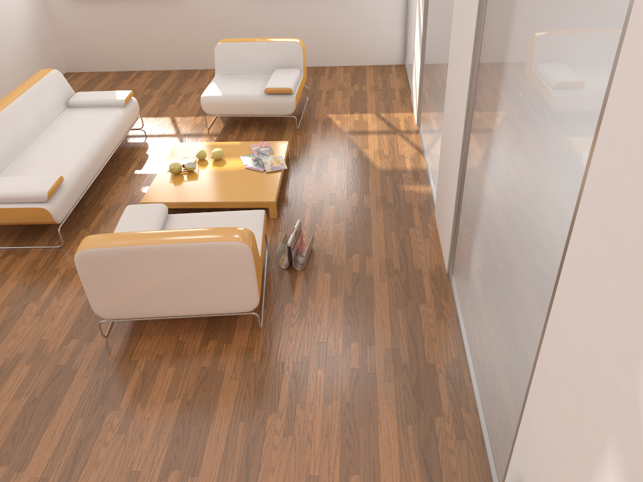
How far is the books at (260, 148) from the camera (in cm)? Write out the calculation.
Opposite edges: (250, 149), (271, 147)
True size ≈ 17.8 cm
Apparent size = √((271 − 250)² + (149 − 147)²) = 21 px
Focal length ≈ 560 px
Distance from the camera = focal length × true size / apparent size = 560 × 17.8 / 21 = 474.7 cm
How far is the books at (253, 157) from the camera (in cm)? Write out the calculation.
Opposite edges: (242, 161), (269, 153)
True size ≈ 23.6 cm
Apparent size = √((269 − 242)² + (161 − 153)²) = 28 px
Distance from the camera = focal length × true size / apparent size = 560 × 23.6 / 28 = 472.0 cm
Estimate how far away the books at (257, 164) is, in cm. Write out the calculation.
Opposite edges: (248, 155), (270, 155)
True size ≈ 17.6 cm
Apparent size = 270 − 248 = 22 px
Distance from the camera = focal length × true size / apparent size = 560 × 17.6 / 22 = 448.0 cm
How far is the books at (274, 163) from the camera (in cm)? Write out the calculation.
Opposite edges: (263, 164), (285, 164)
True size ≈ 18.2 cm
Apparent size = 285 − 263 = 22 px
Distance from the camera = focal length × true size / apparent size = 560 × 18.2 / 22 = 463.3 cm
